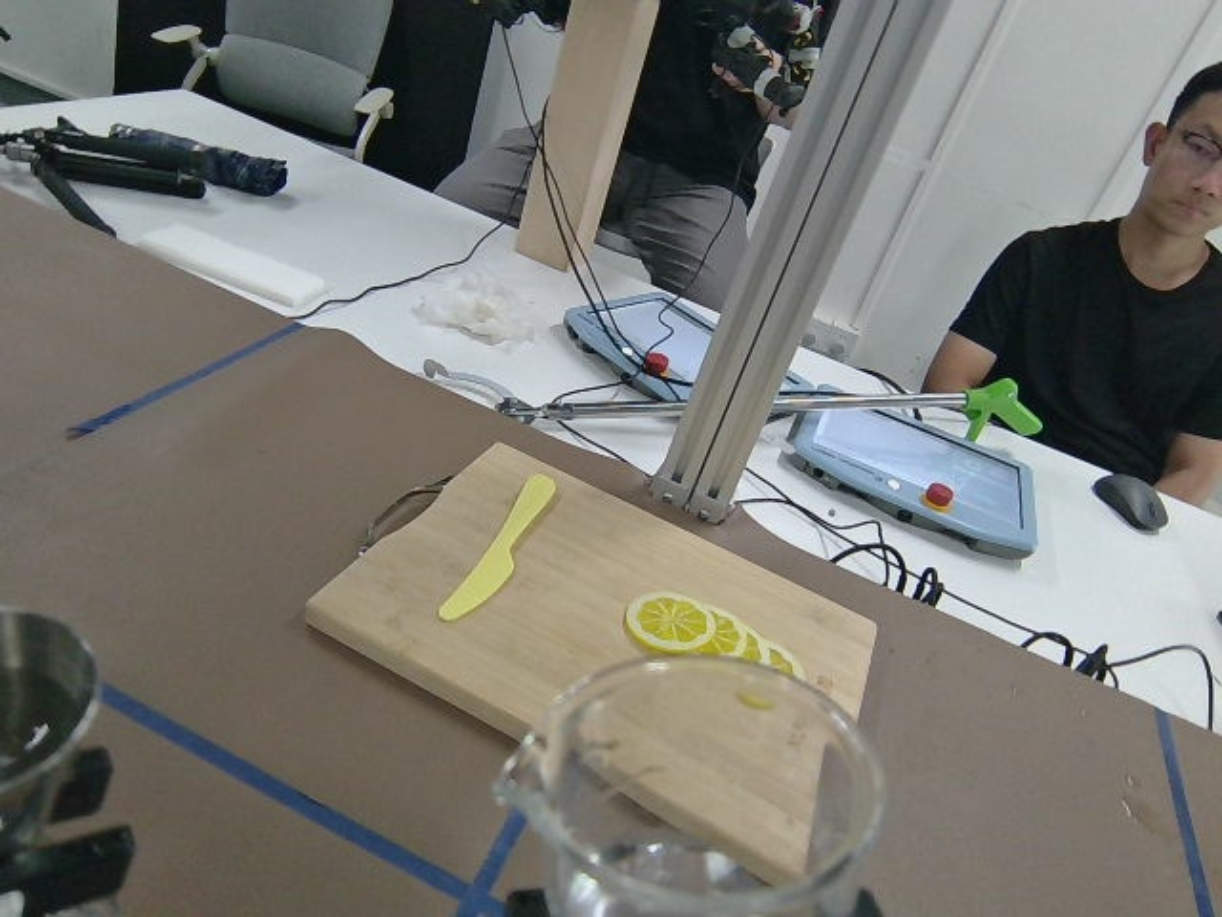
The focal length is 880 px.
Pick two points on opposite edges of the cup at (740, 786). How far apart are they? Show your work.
Physical size ≈ 6.9 cm
Opposite edges: (495, 786), (883, 786)
Size in pixels = 883 - 495 = 388 px
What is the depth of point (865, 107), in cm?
55.6
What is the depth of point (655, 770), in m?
0.18
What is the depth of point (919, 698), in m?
0.63
